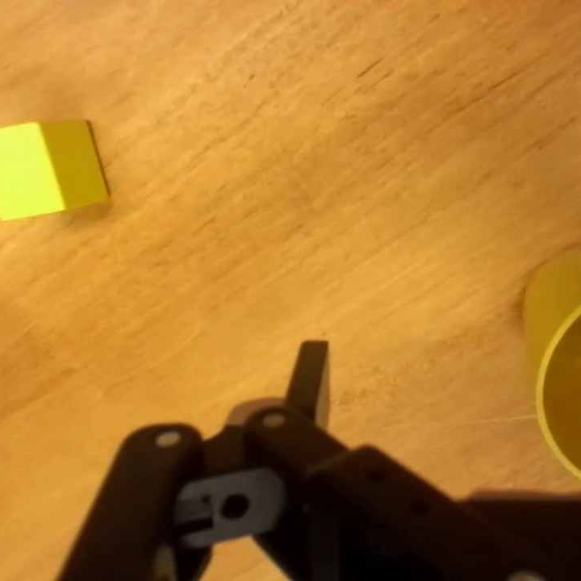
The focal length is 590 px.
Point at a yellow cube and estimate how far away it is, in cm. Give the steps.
Location: (39, 160)
Endpoints: (31, 123), (49, 212)
Size in pixels = √((49 − 31)² + (212 − 123)²) = 91 px
Actual size ≈ 3.4 cm
Depth = focal length × actual size ÷ size in pixels = 590 × 3.4 ÷ 91 = 22.0 cm
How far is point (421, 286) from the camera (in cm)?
26.3
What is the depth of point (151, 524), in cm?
8.7
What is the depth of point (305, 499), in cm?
9.7
